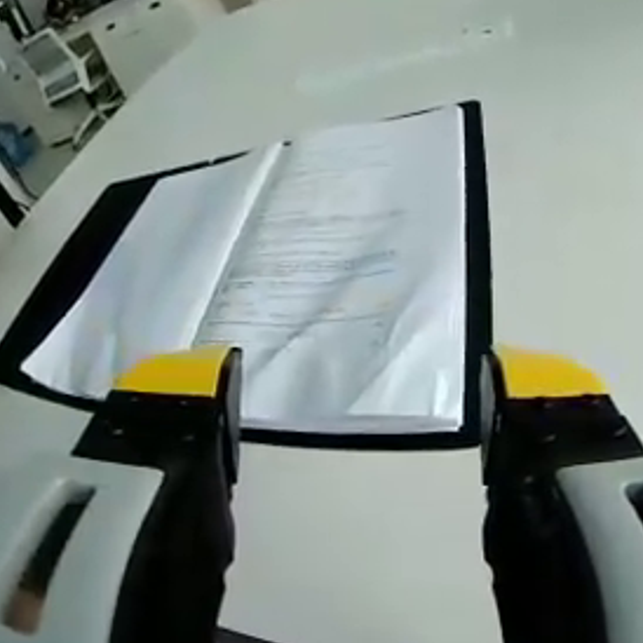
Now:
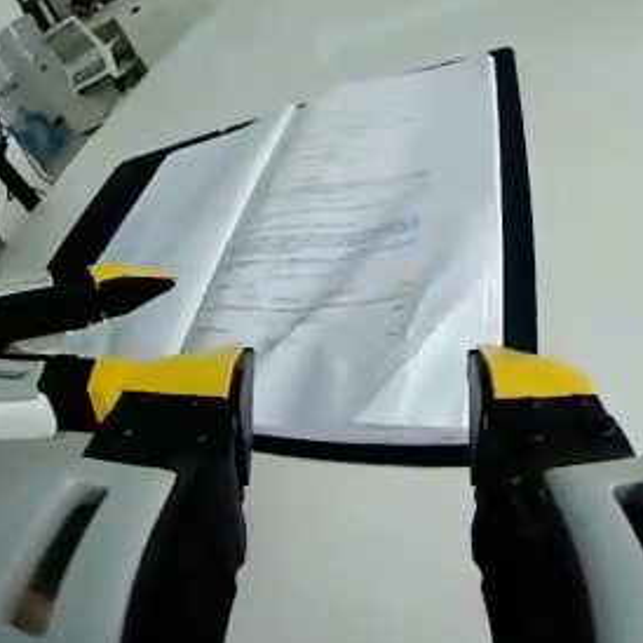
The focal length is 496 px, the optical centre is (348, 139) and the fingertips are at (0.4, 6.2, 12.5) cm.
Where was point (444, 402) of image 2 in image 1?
[423, 396]
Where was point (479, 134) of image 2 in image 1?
[448, 180]
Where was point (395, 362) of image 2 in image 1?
[378, 366]
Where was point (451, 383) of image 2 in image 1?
[428, 382]
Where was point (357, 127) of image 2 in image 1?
[340, 169]
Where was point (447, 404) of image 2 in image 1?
[425, 398]
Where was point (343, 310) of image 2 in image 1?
[333, 326]
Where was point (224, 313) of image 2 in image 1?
[225, 327]
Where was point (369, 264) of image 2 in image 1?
[354, 287]
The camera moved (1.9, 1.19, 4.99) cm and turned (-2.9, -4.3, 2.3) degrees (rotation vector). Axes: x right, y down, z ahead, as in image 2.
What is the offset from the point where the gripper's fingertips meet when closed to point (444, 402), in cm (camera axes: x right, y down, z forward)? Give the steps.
Same point in image 1: (423, 396)
Lens distortion: too large to triangulate
Depth by eye ~ 17.5 cm
Right of the camera ~ 3.8 cm
Down from the camera ~ 10.5 cm
From the fingertips = (right, down, depth) - fingertips = (3.8, 10.5, 17.5) - (0.4, 6.2, 12.5) = (3.4, 4.3, 5.0) cm
Between the fingers? no
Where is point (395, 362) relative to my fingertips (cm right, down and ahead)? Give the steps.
Same point in image 1: (378, 366)
Lens distortion: noticeable, but triangulation still works here
With the camera's turn undone = (378, 366) rotated by (2.9, 4.3, -2.3) degrees = (423, 336)
Parallax in x = 423 - 395 = 28 px
Pixels from centre = 423 - 348 = 75 px
Depth = (focal length * move right - pixels from centre * move ahead) / parallax = (496 * 1.9 - 75 * 4.99) / 28 = (942.4 - 374.25) / 28 = 568.15 / 28 = 20.3 cm
Right of the camera ~ 2.1 cm
Down from the camera ~ 9.9 cm
From the fingertips = (right, down, depth) - fingertips = (2.1, 9.9, 20.3) - (0.4, 6.2, 12.5) = (1.7, 3.7, 7.8) cm
Between the fingers? no
